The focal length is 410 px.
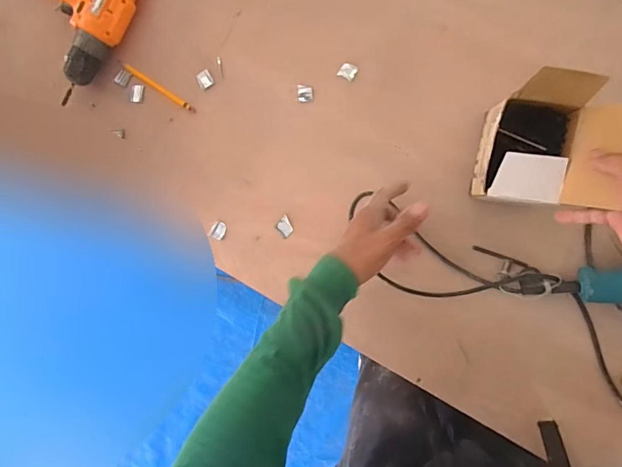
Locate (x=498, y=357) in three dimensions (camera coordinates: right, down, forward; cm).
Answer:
(27.4, 18.1, 60.5)

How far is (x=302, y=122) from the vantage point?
60.6cm

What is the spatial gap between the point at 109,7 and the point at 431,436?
738 millimetres

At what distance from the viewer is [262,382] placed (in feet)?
1.325

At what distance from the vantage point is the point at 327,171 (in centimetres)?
60.9

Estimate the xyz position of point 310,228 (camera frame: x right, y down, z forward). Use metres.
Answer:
(0.000, -0.008, 0.618)

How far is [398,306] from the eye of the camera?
23.39 inches

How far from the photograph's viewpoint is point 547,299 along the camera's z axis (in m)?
0.585

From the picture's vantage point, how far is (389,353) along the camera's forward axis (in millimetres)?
616

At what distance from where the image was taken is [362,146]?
1.962ft

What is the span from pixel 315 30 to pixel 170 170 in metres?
0.295

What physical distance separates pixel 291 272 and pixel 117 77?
0.391 m

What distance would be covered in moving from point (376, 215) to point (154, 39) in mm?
425

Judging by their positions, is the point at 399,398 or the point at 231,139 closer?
the point at 231,139

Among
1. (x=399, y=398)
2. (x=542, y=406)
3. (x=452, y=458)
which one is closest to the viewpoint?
(x=452, y=458)

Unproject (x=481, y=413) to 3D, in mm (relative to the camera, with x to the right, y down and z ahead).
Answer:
(251, 264, 610)

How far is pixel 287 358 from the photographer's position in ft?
1.375

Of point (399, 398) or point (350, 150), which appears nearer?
point (350, 150)

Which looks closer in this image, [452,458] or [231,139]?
[452,458]

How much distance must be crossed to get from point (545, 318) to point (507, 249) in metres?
0.113

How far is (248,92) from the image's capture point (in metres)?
0.611

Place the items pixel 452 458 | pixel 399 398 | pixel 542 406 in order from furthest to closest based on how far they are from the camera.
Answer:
pixel 399 398
pixel 542 406
pixel 452 458

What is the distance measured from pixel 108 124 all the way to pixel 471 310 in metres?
0.605
